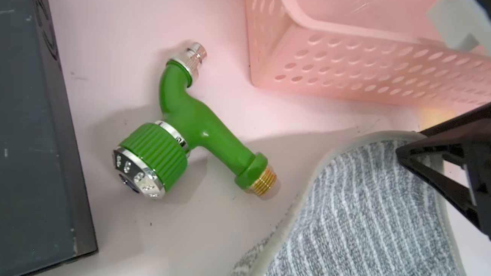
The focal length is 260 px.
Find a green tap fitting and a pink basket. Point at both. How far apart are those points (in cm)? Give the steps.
Green tap fitting: pixel (151, 154), depth ≈ 14.1 cm
Pink basket: pixel (343, 38), depth ≈ 15.1 cm
Offset across the image ≈ 12.8 cm
Depth offset = 15.1 − 14.1 = 1.0 cm
Total distance = √(offset across the image² + depth offset²) = √(12.8² + 1.0²) = 12.8 cm
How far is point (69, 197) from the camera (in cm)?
12.1
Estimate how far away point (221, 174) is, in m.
0.189
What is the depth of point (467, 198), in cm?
15.8
